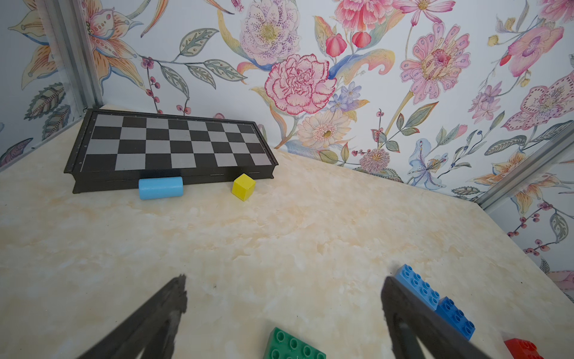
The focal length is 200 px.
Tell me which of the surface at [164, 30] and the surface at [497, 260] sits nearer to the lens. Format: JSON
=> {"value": "surface at [164, 30]"}
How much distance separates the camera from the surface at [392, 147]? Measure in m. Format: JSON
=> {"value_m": 0.57}
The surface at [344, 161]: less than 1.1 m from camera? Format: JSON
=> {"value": true}
